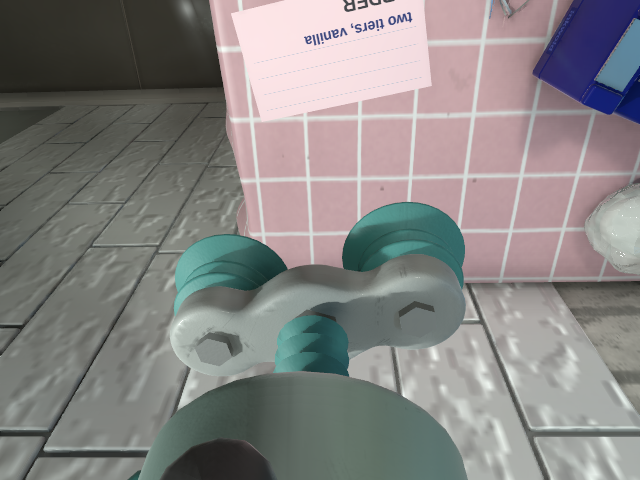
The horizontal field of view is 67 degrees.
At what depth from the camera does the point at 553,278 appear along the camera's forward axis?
43.0 centimetres

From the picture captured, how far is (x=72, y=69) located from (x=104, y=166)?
1.662 ft

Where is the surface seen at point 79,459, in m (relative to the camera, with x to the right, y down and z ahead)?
(-0.147, 0.134, 0.295)

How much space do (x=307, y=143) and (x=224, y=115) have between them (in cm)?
60.2

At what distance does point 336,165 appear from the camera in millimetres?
380

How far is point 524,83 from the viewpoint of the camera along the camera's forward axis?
344 mm

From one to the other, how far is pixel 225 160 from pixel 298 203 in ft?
1.168

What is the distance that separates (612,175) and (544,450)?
0.721 feet

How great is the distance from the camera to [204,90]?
1.068 m

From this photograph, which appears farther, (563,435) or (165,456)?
(563,435)

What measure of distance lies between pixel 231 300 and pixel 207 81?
41.88 inches

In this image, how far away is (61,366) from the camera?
0.363 meters

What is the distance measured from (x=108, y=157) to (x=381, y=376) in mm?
591

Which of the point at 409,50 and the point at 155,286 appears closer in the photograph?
the point at 409,50

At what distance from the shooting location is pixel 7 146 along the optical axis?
0.806 m

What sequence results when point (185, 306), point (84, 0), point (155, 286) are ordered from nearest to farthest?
point (185, 306), point (155, 286), point (84, 0)

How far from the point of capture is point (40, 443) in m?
0.307

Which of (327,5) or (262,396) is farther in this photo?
(327,5)

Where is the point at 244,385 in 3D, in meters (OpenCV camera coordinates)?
(-0.010, 0.020, 0.066)

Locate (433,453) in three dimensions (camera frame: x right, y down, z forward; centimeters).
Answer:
(1.5, 2.8, 6.4)

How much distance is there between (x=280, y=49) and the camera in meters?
0.336

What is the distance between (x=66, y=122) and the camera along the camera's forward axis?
3.005 feet

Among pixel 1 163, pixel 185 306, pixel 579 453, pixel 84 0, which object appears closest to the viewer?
pixel 185 306
